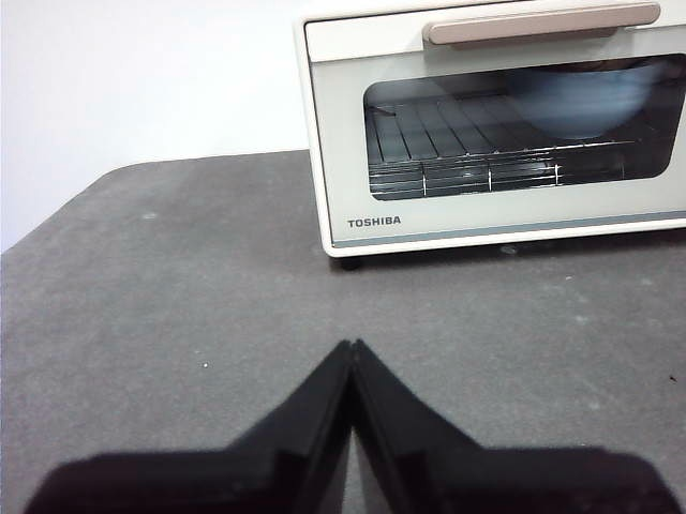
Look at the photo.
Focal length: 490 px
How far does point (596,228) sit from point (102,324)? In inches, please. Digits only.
15.7
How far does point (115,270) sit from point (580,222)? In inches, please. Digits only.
16.4
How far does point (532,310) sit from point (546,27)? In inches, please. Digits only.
7.4
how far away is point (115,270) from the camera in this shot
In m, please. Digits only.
0.466
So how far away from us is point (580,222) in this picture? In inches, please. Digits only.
15.2
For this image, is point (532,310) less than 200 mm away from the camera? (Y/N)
N
